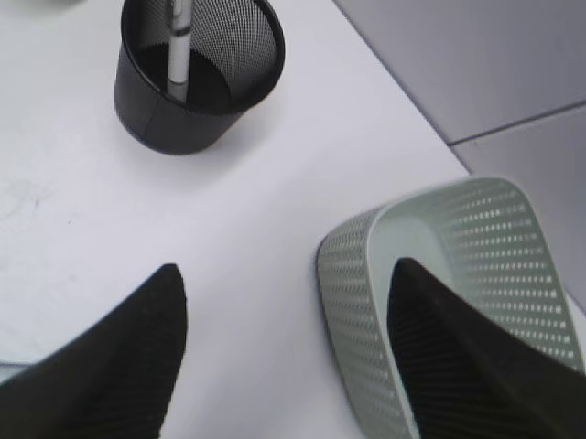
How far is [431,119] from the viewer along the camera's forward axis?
1.316ft

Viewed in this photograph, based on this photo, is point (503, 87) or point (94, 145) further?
point (503, 87)

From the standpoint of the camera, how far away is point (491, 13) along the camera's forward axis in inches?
11.87

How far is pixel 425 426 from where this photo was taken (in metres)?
0.10

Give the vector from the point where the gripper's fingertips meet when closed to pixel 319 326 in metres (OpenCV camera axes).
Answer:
(0.019, 0.067, 0.213)

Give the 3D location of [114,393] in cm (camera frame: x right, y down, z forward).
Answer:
(-2.9, 3.1, 7.4)

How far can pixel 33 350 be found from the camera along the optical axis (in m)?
0.26

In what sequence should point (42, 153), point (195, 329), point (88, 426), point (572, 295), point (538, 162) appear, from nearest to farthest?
point (88, 426) → point (42, 153) → point (195, 329) → point (538, 162) → point (572, 295)

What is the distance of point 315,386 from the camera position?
328 mm

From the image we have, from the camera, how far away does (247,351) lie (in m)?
0.31

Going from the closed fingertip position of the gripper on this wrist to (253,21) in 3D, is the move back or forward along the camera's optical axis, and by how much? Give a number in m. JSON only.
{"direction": "forward", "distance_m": 0.126}

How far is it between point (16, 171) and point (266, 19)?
0.560 ft

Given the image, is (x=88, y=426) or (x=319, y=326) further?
(x=319, y=326)

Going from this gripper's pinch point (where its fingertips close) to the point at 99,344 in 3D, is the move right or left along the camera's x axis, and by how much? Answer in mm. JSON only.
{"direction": "left", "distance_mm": 33}

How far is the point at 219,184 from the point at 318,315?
0.12 meters

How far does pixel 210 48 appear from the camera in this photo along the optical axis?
295mm

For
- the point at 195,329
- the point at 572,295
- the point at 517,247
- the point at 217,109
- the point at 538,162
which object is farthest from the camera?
the point at 572,295

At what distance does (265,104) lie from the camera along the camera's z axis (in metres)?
0.34

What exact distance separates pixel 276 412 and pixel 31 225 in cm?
20.0

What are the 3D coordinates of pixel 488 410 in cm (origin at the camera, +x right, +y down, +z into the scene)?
(2.9, 3.1, 6.9)

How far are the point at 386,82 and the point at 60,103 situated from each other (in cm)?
25.0

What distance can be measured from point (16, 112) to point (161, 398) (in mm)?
238

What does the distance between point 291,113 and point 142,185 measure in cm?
12.3

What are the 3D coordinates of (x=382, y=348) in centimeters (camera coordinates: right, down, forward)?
(4.8, 8.1, 25.1)

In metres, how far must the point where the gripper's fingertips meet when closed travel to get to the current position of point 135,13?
0.18

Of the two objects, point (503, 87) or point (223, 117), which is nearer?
point (223, 117)

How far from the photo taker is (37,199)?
269 mm
